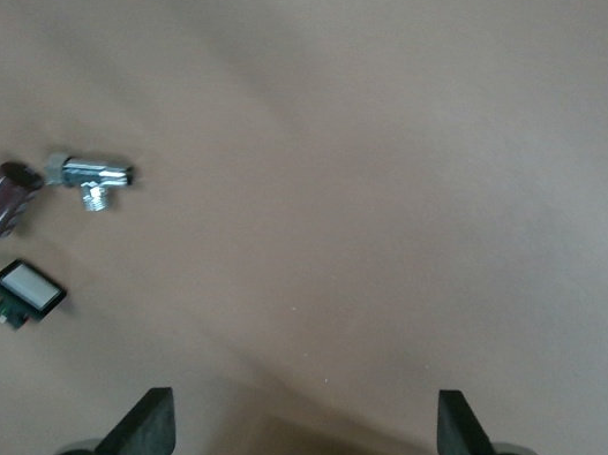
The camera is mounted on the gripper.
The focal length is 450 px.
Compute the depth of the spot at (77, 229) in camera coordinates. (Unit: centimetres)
Approx. 38.2 centimetres.
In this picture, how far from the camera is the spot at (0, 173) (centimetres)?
Approx. 34.7 centimetres.
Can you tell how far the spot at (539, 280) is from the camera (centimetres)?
Approx. 35.1 centimetres.
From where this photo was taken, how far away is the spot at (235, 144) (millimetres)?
Approx. 336 millimetres.
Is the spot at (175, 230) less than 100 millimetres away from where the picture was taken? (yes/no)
No.
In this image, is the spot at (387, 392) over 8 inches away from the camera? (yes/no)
Yes.
